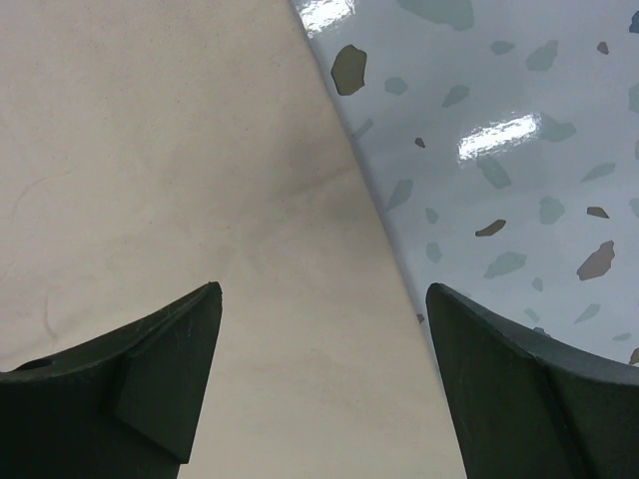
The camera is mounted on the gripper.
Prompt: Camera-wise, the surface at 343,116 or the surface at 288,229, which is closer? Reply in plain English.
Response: The surface at 343,116, I think.

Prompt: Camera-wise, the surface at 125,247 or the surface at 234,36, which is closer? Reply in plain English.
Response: The surface at 234,36, I think.

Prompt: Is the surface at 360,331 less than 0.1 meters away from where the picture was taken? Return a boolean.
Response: False

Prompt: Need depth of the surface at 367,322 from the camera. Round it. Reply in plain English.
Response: It's roughly 0.22 meters from the lens.

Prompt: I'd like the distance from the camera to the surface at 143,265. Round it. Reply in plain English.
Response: The camera is 0.22 meters from the surface at 143,265.

